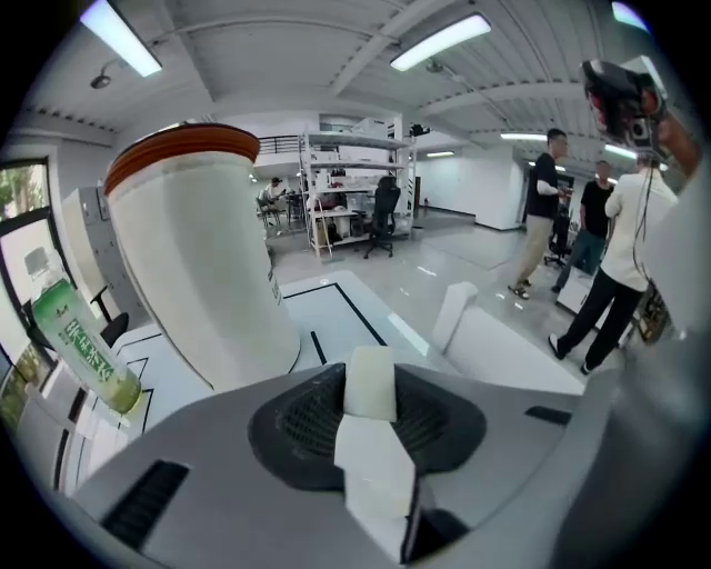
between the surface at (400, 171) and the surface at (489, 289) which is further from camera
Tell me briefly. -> The surface at (400, 171) sits farther back.
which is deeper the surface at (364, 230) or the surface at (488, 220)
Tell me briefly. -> I think the surface at (488, 220).
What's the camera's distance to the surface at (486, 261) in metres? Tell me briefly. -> Its depth is about 2.40 meters.
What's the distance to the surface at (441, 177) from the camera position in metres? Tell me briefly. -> 5.46 meters.
